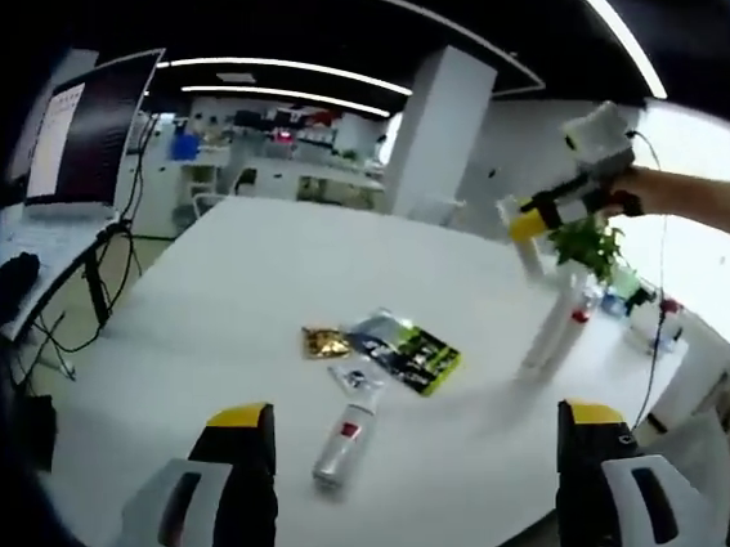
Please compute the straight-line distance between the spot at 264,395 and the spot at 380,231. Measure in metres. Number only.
0.759
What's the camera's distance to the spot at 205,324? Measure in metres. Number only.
0.328
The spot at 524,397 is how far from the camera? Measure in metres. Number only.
0.313
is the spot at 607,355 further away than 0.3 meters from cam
yes
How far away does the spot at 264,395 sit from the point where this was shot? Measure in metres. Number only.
0.256
